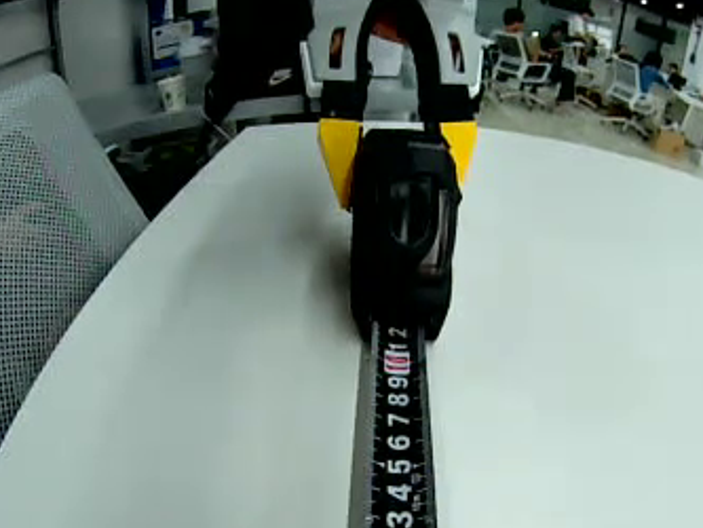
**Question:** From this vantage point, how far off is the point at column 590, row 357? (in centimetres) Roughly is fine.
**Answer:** The camera sees the point at column 590, row 357 at a depth of 19 cm.

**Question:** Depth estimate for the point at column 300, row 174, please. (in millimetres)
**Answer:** The distance from the camera to the point at column 300, row 174 is 398 mm.

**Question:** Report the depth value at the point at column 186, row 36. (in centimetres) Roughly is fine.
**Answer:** The z-distance from the camera to the point at column 186, row 36 is 229 cm.

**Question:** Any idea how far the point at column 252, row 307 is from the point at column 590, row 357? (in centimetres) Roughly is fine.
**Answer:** The vector from the point at column 252, row 307 to the point at column 590, row 357 has a length of 18 cm.

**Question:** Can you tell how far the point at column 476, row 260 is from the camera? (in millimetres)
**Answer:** The distance from the camera to the point at column 476, row 260 is 266 mm.

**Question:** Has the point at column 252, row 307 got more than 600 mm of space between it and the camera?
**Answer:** No.

